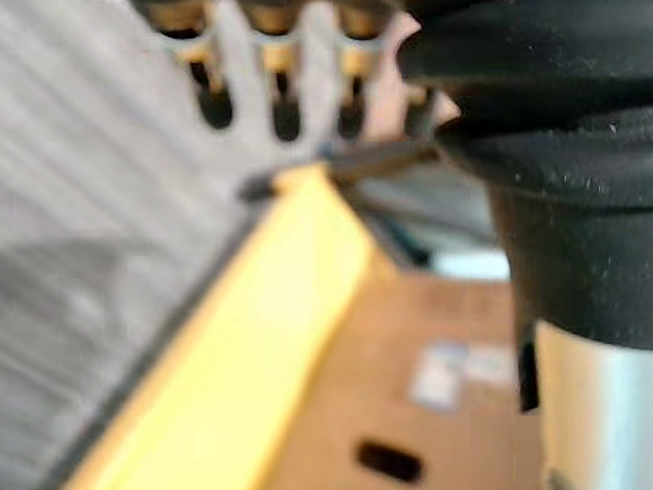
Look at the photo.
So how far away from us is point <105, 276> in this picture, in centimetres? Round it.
~60 cm
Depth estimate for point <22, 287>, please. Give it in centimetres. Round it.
~53 cm
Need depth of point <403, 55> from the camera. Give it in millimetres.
~68 mm
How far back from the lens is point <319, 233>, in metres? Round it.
~0.54 m
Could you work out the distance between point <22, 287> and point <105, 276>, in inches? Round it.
~4 in
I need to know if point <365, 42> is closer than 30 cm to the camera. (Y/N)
Y
